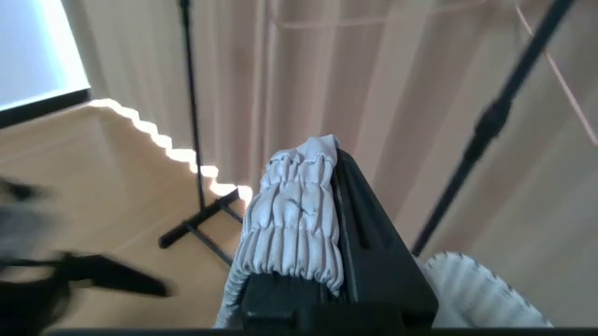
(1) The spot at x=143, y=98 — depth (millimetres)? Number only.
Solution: 1294
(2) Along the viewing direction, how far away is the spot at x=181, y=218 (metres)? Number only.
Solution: 1.149
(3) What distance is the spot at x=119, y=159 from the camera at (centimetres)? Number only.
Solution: 134.2
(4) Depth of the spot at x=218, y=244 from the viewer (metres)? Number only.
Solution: 1.088
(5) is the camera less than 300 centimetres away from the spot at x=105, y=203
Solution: Yes
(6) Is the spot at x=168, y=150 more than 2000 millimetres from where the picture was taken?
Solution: No
